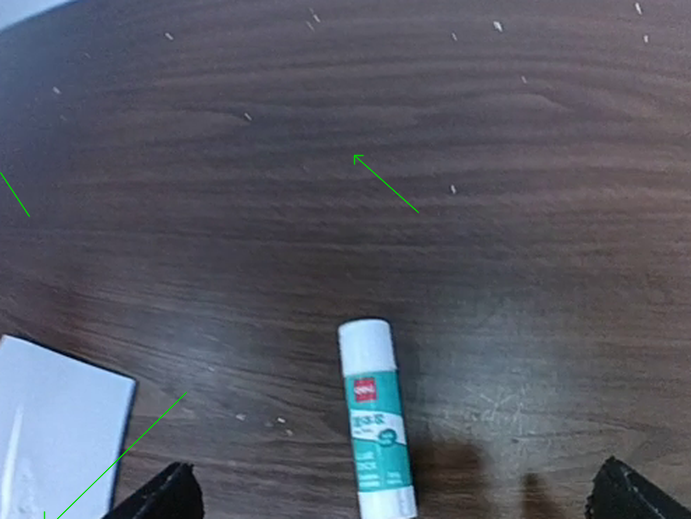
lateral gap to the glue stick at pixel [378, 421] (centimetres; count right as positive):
-0.6
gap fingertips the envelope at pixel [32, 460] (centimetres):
27.2
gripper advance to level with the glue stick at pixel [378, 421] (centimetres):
8.0
